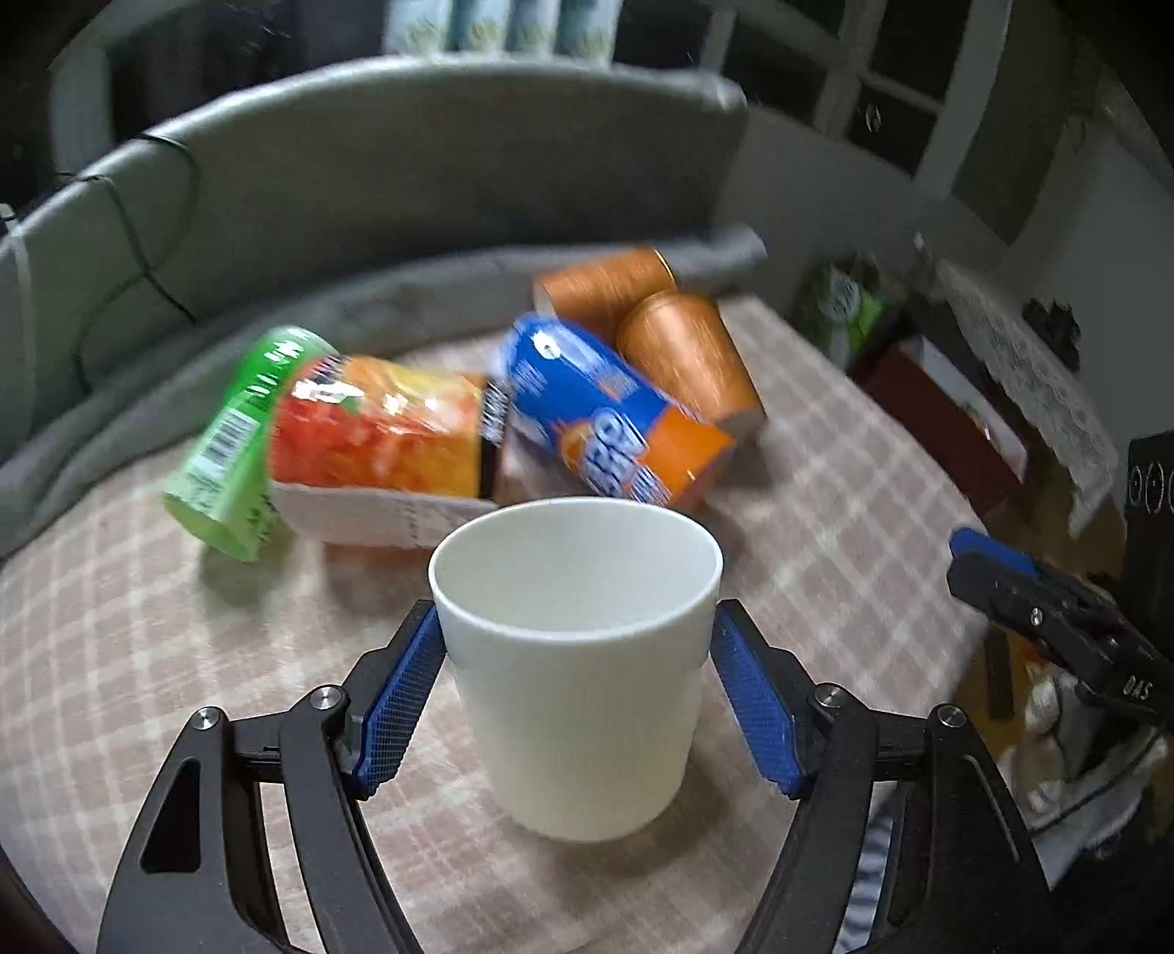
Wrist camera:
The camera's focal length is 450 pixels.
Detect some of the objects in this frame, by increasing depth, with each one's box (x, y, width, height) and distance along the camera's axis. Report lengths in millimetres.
green plastic container: [163, 327, 174, 234], 149 mm
blue and orange can: [505, 314, 229, 195], 203 mm
brown cylindrical container: [617, 292, 148, 149], 242 mm
brown cylindrical container: [533, 247, 143, 99], 266 mm
green plastic package: [791, 264, 98, 107], 574 mm

